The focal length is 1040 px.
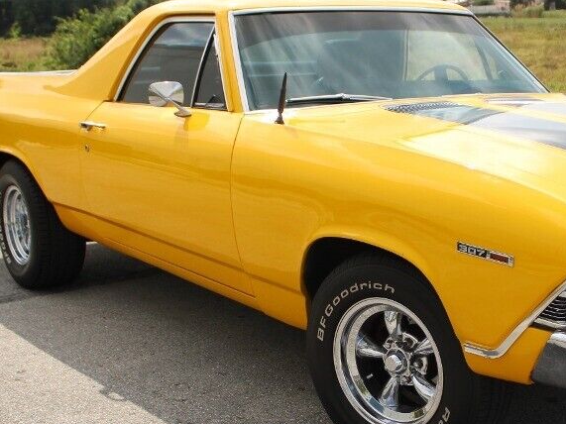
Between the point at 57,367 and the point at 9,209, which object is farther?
the point at 9,209

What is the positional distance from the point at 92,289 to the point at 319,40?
7.87 ft

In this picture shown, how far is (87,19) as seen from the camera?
98.8 ft

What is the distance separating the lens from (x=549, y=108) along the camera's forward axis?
443cm

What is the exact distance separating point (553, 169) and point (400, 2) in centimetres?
208

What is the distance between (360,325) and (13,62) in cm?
4355

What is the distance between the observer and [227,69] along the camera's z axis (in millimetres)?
4600

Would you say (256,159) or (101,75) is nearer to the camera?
(256,159)

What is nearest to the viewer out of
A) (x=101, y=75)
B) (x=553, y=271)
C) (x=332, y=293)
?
(x=553, y=271)

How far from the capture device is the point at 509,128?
12.7 ft

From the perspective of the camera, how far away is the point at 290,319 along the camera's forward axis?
4209mm

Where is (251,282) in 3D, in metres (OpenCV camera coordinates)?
(-0.13, 0.29, 4.34)

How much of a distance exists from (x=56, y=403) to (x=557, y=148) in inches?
93.1

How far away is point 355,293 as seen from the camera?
12.0 feet

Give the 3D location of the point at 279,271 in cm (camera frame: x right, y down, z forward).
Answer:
(-1, 24, 410)

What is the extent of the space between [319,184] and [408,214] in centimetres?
50

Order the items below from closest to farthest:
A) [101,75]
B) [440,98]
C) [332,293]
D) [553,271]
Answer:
[553,271]
[332,293]
[440,98]
[101,75]

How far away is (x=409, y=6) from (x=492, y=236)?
231 cm

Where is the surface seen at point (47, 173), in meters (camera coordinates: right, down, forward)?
(-1.27, -0.20, 5.87)

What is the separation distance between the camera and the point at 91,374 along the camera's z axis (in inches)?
190

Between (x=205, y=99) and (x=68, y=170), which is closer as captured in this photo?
(x=205, y=99)

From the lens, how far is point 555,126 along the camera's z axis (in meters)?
3.94

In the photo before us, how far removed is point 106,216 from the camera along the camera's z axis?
534 centimetres
